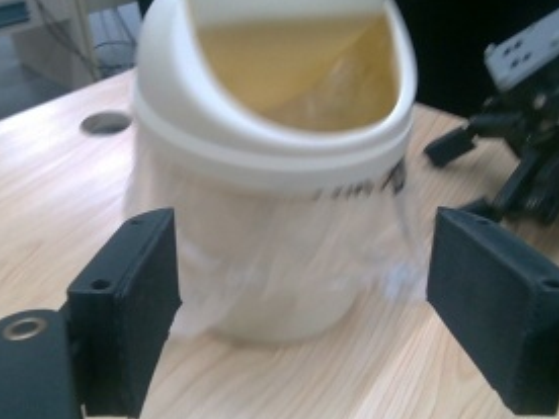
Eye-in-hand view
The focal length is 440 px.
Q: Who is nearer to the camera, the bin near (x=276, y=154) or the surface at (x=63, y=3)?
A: the bin near (x=276, y=154)
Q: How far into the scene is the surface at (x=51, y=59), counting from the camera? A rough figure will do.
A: around 163 centimetres
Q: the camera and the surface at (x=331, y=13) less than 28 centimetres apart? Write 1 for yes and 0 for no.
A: 1
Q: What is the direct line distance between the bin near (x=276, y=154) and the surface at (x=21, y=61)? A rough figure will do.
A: around 205 centimetres
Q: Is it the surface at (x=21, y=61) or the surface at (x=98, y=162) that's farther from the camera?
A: the surface at (x=21, y=61)
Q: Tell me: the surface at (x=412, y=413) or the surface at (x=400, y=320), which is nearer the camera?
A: the surface at (x=412, y=413)
